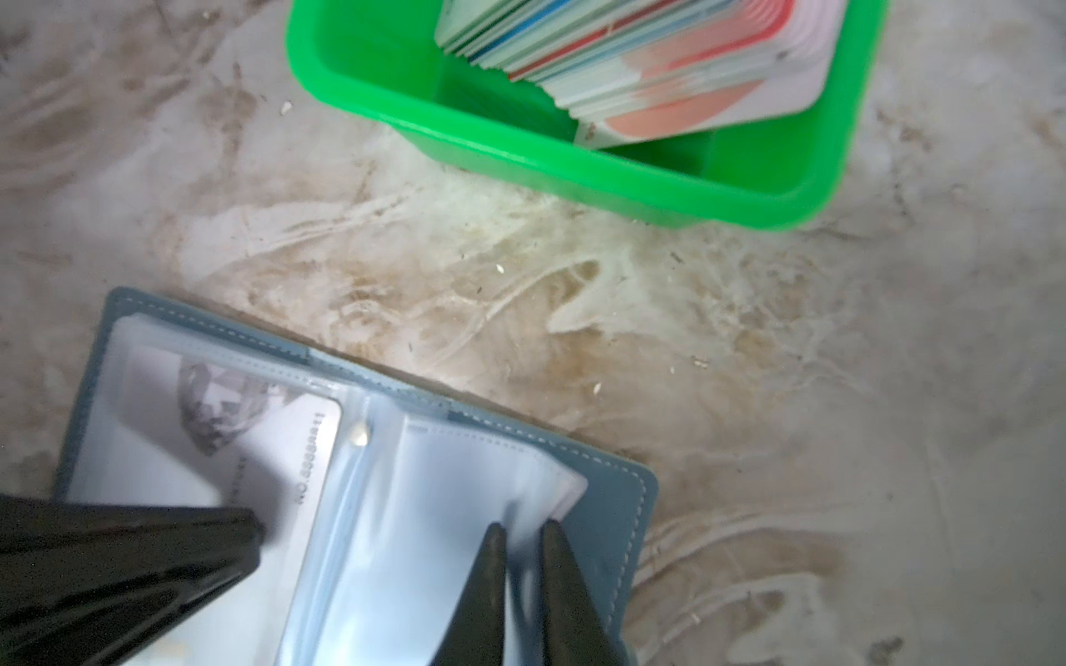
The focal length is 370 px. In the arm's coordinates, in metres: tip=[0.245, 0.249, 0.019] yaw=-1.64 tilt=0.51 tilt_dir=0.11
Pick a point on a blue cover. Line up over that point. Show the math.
Blue cover: pixel (605, 525)
Where the gripper would land: (528, 540)
Gap right in the picture ≈ 0.020 m
Gap up in the picture ≈ 0.003 m
Picture right, in the arm's axes = (cos(yaw), sin(yaw)) = (cos(-1.64), sin(-1.64)) = (-0.069, -0.998)
Picture up, in the arm's axes = (-sin(yaw), cos(yaw)) = (0.998, -0.069)
Move = gap right * picture right + gap up * picture up = 0.020 * (-0.069, -0.998) + 0.003 * (0.998, -0.069) = (0.002, -0.020) m
Goal = tip + move = (0.245, 0.249) + (0.002, -0.020) = (0.247, 0.229) m
Distance to move = sqrt(0.002^2 + (-0.020)^2) = 0.02010 m
Lined up before moving (within 0.02 m)? 0.02010 >= 0.02, so no
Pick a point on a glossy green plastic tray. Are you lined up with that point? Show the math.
Glossy green plastic tray: pixel (783, 188)
Where the gripper would land: (528, 540)
Gap right in the picture ≈ 0.045 m
Gap up in the picture ≈ 0.072 m
Picture right, in the arm's axes = (cos(yaw), sin(yaw)) = (cos(-1.64), sin(-1.64)) = (-0.069, -0.998)
Picture up, in the arm's axes = (-sin(yaw), cos(yaw)) = (0.998, -0.069)
Move = gap right * picture right + gap up * picture up = 0.045 * (-0.069, -0.998) + 0.072 * (0.998, -0.069) = (0.069, -0.050) m
Goal = tip + move = (0.245, 0.249) + (0.069, -0.050) = (0.314, 0.199) m
Distance to move = sqrt(0.069^2 + (-0.050)^2) = 0.085 m
Lined up (within 0.02 m)? 0.085 >= 0.02, so no
